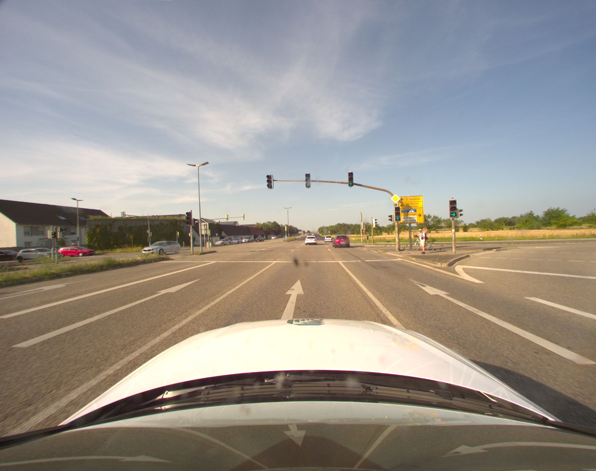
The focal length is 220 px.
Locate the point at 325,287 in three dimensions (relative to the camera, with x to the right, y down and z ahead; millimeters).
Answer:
(722, 1604, 6818)

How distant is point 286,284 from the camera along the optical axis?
7.23 m

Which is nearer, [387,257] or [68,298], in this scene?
[68,298]

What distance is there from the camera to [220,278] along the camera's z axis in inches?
324

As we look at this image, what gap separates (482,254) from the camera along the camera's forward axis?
49.9 ft

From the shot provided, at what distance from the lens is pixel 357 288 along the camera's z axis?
6.42 metres

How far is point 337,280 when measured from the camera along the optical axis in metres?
7.85

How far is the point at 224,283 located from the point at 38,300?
437cm

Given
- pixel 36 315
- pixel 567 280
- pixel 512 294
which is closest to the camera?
pixel 36 315

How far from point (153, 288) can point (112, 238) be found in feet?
160

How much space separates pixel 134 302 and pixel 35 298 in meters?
2.90

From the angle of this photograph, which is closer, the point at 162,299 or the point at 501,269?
the point at 162,299

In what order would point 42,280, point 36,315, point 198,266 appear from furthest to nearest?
point 198,266 > point 42,280 > point 36,315

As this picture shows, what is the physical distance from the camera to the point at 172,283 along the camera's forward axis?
746cm

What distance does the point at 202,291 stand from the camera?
6303 millimetres

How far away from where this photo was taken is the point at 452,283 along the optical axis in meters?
7.02

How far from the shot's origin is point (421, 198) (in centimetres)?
1833

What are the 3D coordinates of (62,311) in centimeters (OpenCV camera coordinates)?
(-505, 161, 470)

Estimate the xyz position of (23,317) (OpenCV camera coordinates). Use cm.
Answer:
(-541, 158, 433)

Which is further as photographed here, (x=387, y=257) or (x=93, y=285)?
(x=387, y=257)

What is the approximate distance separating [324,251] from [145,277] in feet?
49.3

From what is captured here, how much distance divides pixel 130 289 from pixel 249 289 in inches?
139

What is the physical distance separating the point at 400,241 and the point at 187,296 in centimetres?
4217
